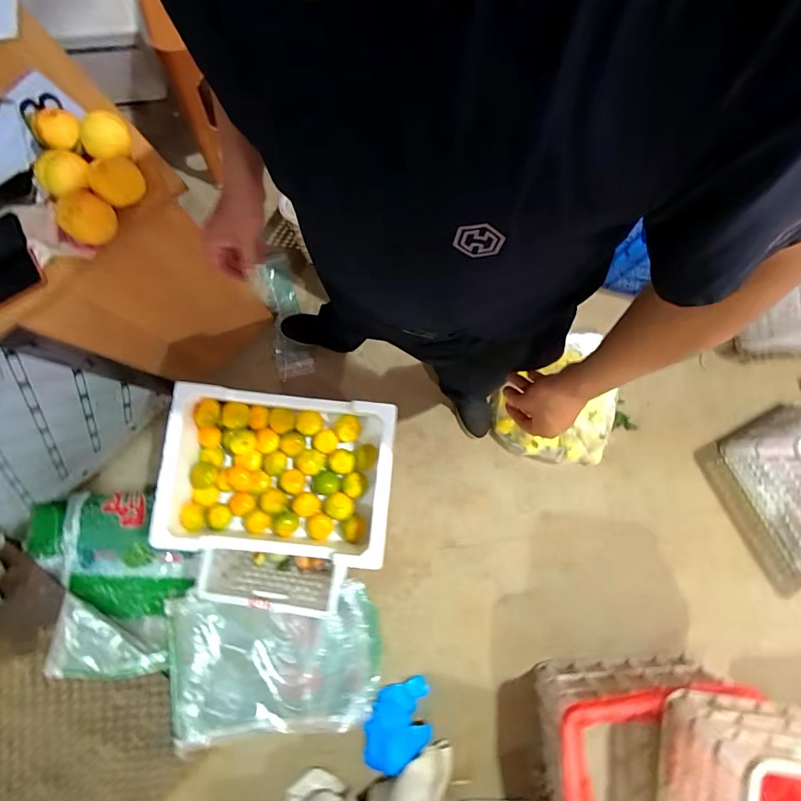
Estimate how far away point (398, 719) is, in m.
1.25
